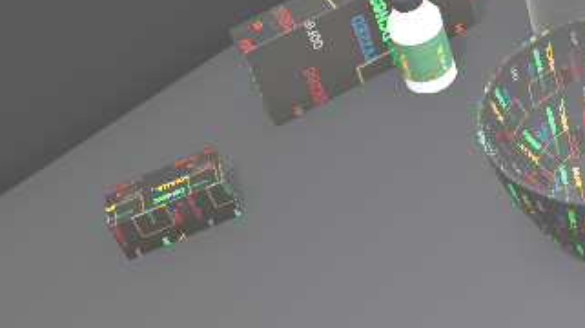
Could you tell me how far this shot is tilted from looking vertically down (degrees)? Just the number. 49
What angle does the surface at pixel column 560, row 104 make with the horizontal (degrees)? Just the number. 71
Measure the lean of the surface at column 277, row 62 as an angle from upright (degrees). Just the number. 0
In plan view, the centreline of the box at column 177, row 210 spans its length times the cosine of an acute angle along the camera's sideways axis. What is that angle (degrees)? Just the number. 13
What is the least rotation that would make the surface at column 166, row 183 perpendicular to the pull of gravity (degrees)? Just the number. 0
